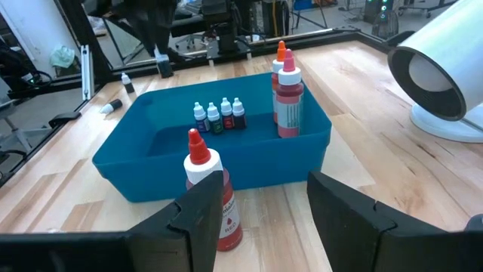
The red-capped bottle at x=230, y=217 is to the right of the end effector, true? No
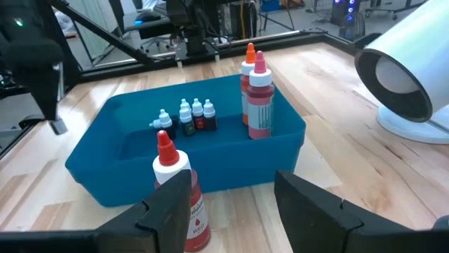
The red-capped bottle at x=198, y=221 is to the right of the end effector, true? No
